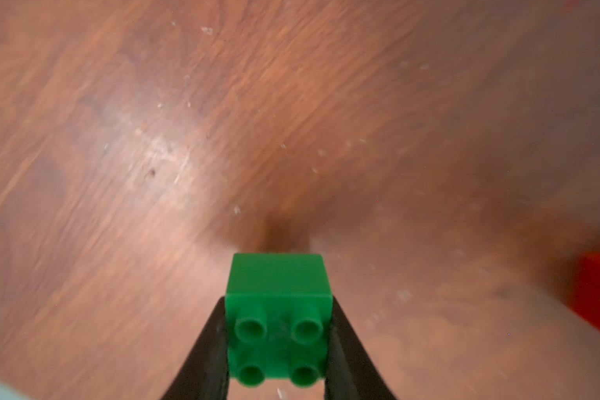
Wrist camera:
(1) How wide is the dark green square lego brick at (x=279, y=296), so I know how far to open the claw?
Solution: Roughly 3.3 cm
